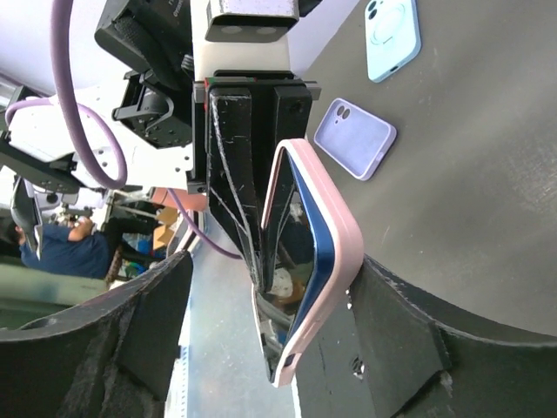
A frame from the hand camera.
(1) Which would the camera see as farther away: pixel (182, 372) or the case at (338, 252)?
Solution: Pixel (182, 372)
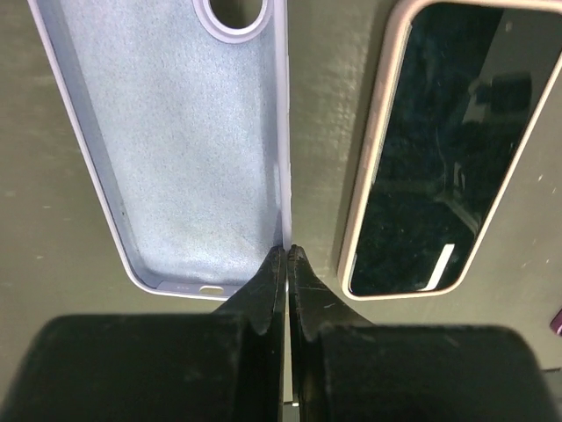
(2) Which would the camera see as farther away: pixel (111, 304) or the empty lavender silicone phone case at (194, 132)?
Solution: Pixel (111, 304)
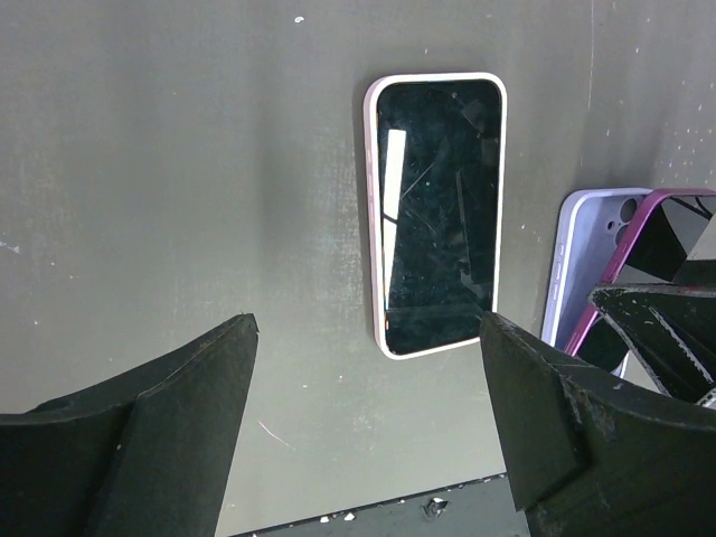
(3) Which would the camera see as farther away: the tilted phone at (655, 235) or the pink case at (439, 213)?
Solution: The tilted phone
